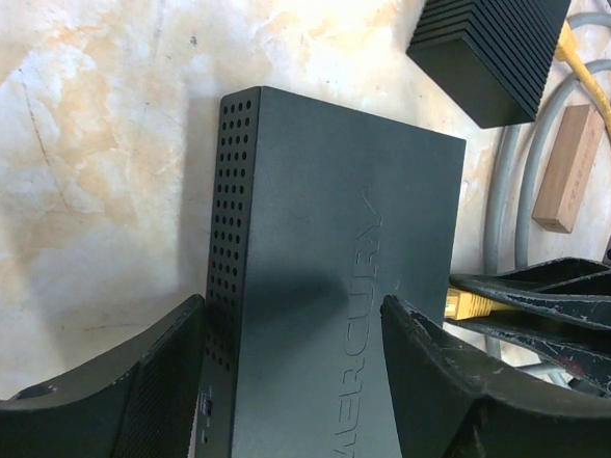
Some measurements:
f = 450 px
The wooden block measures 0.027 m across.
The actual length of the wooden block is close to 0.078 m.
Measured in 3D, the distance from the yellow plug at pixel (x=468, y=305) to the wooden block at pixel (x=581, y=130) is 0.141 m.
